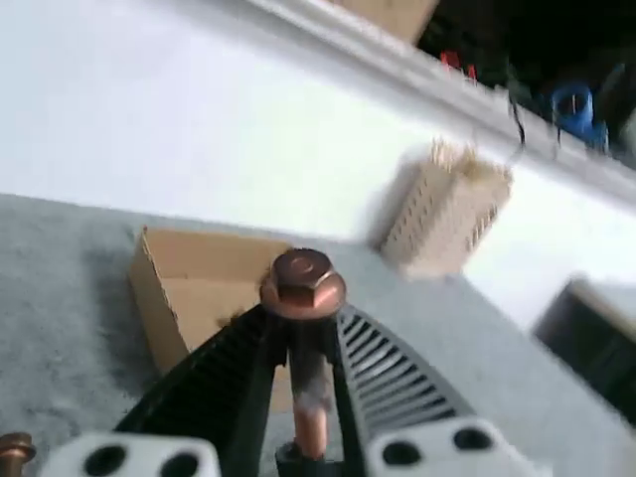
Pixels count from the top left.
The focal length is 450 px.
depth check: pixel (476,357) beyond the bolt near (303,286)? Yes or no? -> yes
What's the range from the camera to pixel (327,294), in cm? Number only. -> 10.8
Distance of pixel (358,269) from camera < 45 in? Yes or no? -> yes
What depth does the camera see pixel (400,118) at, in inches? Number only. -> 23.0
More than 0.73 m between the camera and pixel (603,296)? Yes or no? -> yes
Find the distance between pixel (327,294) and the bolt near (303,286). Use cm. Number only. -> 0.7
